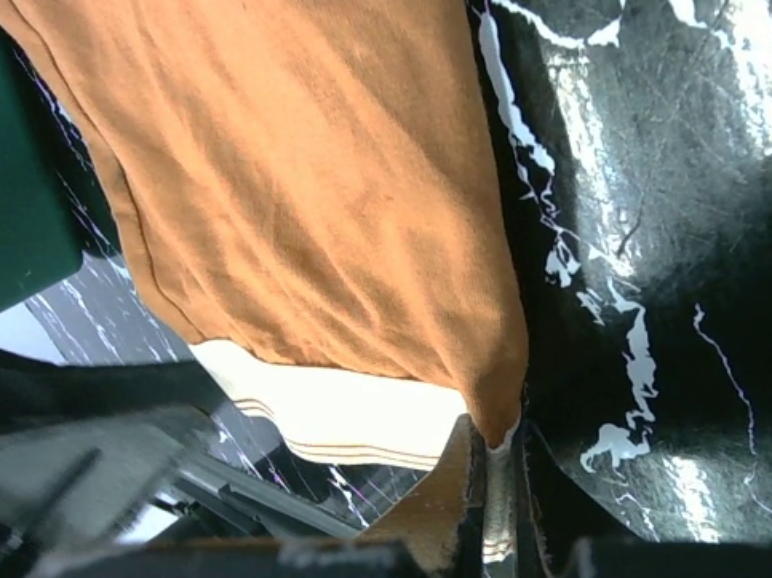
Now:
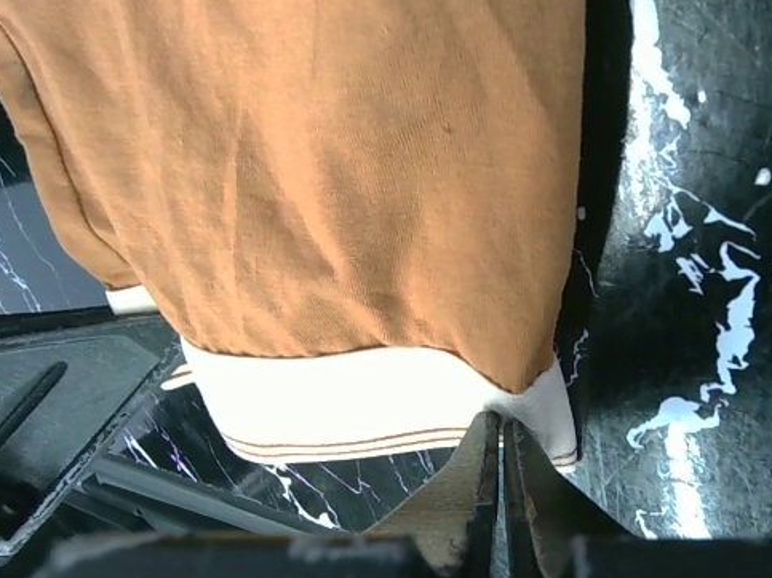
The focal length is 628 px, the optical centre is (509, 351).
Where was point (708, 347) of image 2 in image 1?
[622, 376]
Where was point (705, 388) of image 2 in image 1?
[630, 416]
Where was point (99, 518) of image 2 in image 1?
[229, 521]
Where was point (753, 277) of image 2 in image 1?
[640, 308]
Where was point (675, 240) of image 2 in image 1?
[571, 276]
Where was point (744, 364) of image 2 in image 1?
[654, 392]
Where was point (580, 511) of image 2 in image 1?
on the gripper
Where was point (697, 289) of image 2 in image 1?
[599, 321]
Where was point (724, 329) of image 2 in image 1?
[630, 359]
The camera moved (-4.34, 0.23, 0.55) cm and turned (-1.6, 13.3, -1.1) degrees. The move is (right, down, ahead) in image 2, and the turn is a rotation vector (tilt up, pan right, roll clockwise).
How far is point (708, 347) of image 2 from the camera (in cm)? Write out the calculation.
Match in image 1: (622, 376)
Lens distortion: small
Corrected for the turn = (622, 376) rotated by (1.6, -13.3, 1.1) degrees = (475, 359)
Shift in x = 475 - 708 = -233 px
Pixels from centre = 475 - 509 = -34 px
Depth = (focal length * move right - pixels from centre * move ahead) / shift = (628 * (-4.34) - (-34) * 0.55) / (-233) = (-2725.52 - (-18.7)) / (-233) = -2706.82 / (-233) = 11.6 cm
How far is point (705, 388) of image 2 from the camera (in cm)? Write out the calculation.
Match in image 1: (630, 416)
Lens distortion: small
Corrected for the turn = (630, 416) rotated by (1.6, -13.3, 1.1) degrees = (482, 398)
Shift in x = 482 - 705 = -223 px
Pixels from centre = 482 - 509 = -27 px
Depth = (focal length * move right - pixels from centre * move ahead) / shift = (628 * (-4.34) - (-27) * 0.55) / (-223) = (-2725.52 - (-14.85)) / (-223) = -2710.67 / (-223) = 12.2 cm
